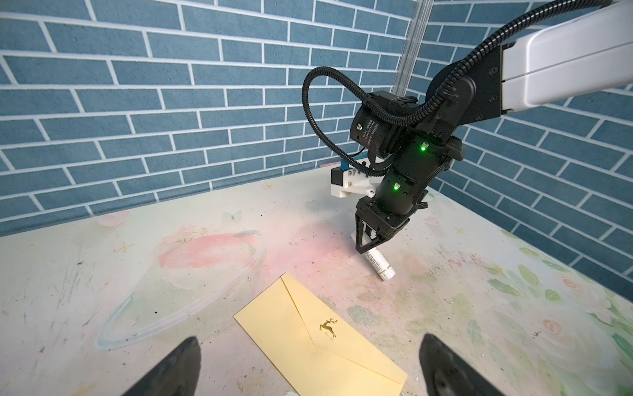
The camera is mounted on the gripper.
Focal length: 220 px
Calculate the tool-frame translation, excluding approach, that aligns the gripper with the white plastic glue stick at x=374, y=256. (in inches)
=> 4.9 inches to the right / 6.1 inches down
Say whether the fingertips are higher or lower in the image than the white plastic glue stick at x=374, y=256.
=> lower
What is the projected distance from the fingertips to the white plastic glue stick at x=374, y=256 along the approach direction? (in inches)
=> 10.5 inches
